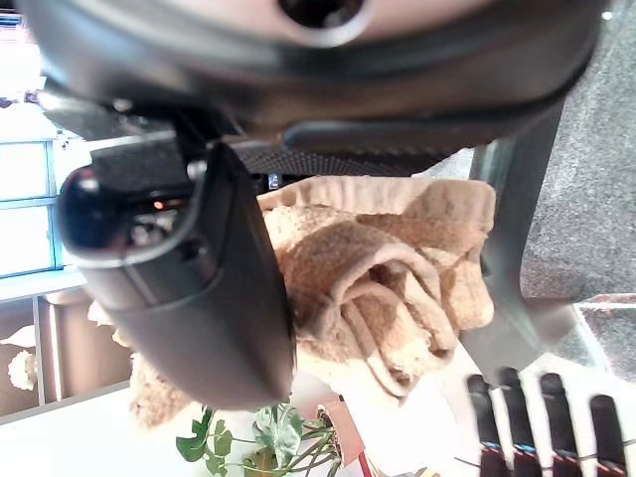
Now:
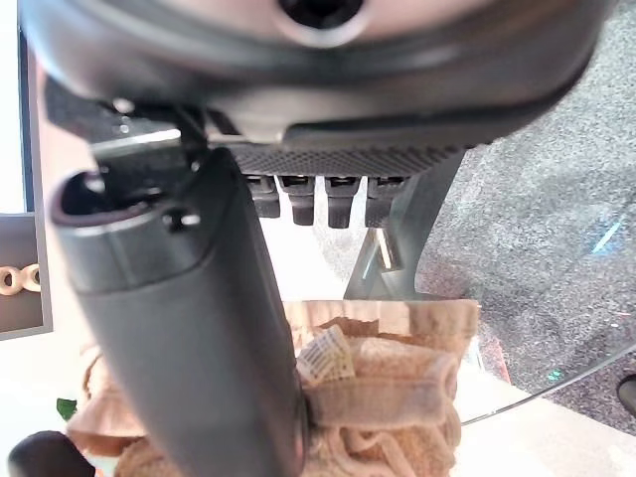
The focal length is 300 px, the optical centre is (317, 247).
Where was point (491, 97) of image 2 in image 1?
on the gripper
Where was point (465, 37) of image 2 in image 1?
on the gripper
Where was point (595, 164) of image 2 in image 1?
out of view
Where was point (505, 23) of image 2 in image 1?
on the gripper
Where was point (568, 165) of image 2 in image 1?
out of view
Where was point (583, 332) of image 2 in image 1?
out of view
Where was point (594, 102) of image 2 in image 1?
out of view
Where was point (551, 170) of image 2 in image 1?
out of view
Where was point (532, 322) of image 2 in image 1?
out of view
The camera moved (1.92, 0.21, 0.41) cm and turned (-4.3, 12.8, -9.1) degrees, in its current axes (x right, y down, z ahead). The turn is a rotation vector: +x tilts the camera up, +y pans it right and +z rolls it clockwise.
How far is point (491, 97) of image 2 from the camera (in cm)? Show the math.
In image 1: it moves with the camera, so can't triangulate
Estimated depth: about 5.2 cm
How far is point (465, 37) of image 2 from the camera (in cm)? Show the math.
In image 1: it moves with the camera, so can't triangulate
Estimated depth: about 4.5 cm
